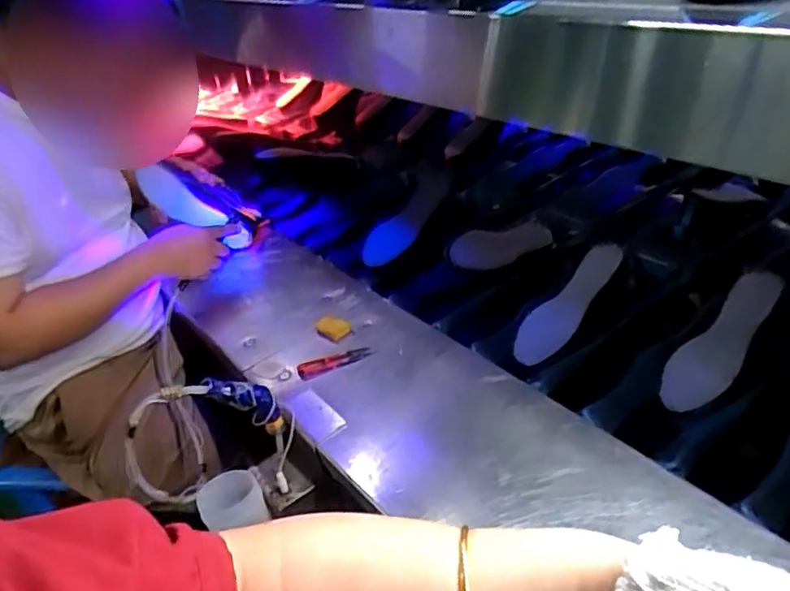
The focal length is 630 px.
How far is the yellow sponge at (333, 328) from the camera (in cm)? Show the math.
Edges: (315, 328), (351, 328)
True span across the line of sight ≈ 5.3 cm
Span in pixels = 351 − 315 = 36 px
Depth = focal length × true span ÷ span in pixels = 630 × 5.3 ÷ 36 = 92.8 cm
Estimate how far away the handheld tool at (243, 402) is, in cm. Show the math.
Edges: (200, 381), (282, 430)
True span across the line of sight ≈ 11.1 cm
Span in pixels = √((282 − 200)² + (430 − 381)²) = 96 px
Depth = focal length × true span ÷ span in pixels = 630 × 11.1 ÷ 96 = 72.8 cm
